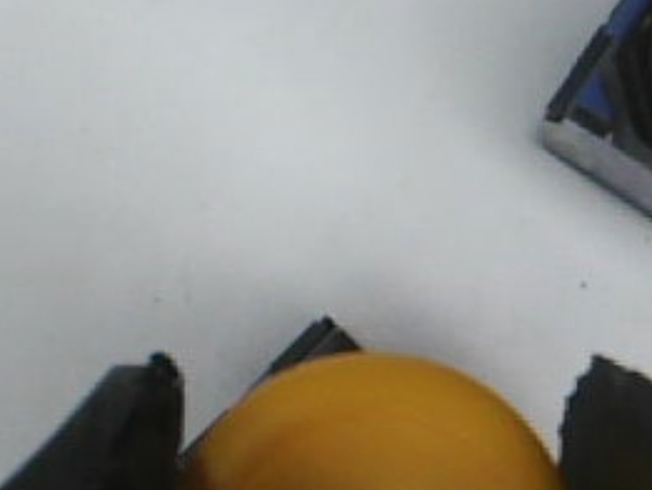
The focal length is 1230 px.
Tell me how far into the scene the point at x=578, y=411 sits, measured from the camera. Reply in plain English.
The point at x=578, y=411 lies at roughly 106 mm from the camera.
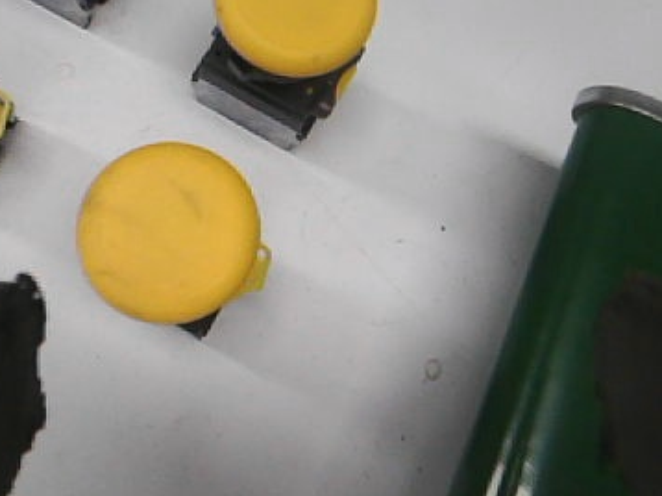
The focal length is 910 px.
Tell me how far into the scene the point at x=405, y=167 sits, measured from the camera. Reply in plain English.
The point at x=405, y=167 lies at roughly 280 mm from the camera.
